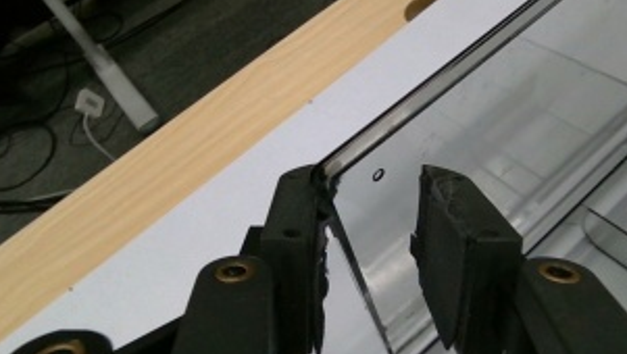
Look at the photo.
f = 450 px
Compared with pixel (190,225), pixel (171,107) is farther from the lens by 1.1 metres.
The depth at pixel (192,71) is 1.5 metres.
Measured from the camera, the closer of pixel (73,100) and pixel (334,17) is pixel (334,17).
